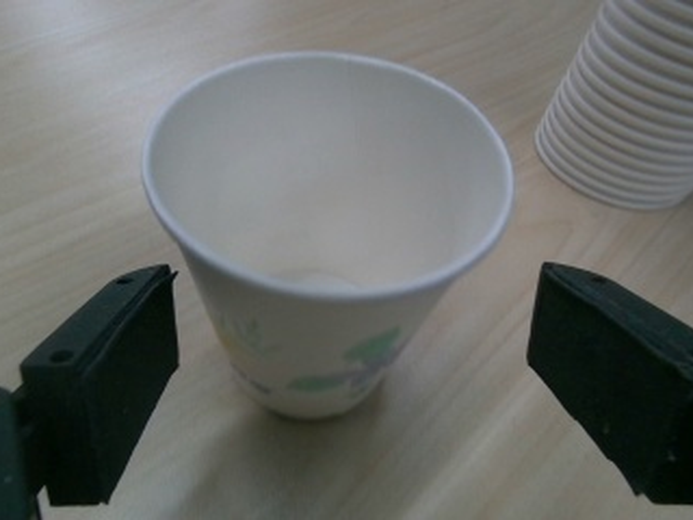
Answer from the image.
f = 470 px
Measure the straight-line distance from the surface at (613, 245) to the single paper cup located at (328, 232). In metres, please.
0.127
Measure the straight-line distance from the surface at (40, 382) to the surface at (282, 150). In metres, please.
0.090
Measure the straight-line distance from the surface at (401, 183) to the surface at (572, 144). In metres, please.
0.126
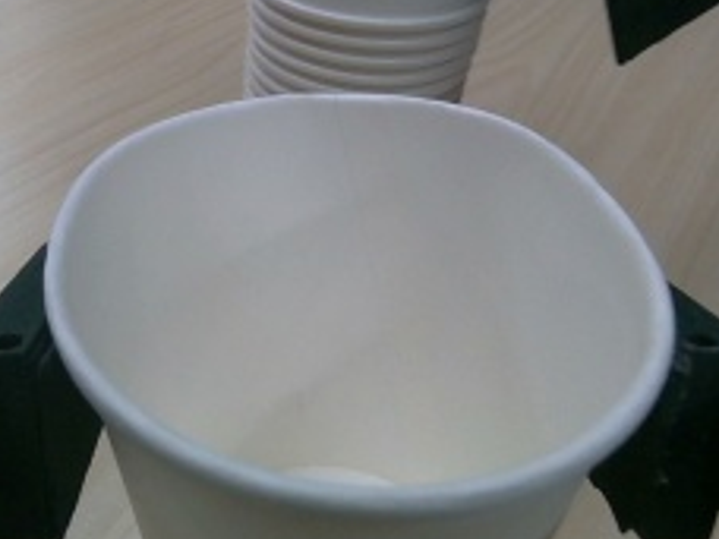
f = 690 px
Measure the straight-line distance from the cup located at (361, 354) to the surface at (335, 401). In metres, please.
0.012
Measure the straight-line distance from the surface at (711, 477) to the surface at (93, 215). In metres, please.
0.072
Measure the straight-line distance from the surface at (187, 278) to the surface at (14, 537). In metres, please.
0.037
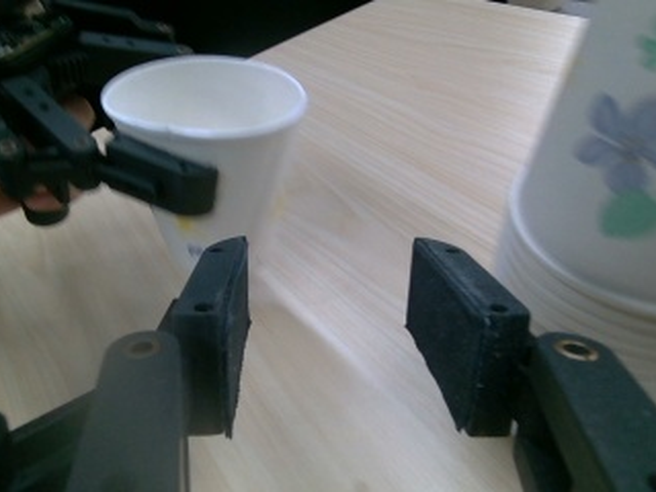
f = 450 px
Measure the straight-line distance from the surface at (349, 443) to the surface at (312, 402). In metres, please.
0.025
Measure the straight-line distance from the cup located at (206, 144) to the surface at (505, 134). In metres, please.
0.257
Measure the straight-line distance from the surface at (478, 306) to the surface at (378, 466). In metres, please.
0.142
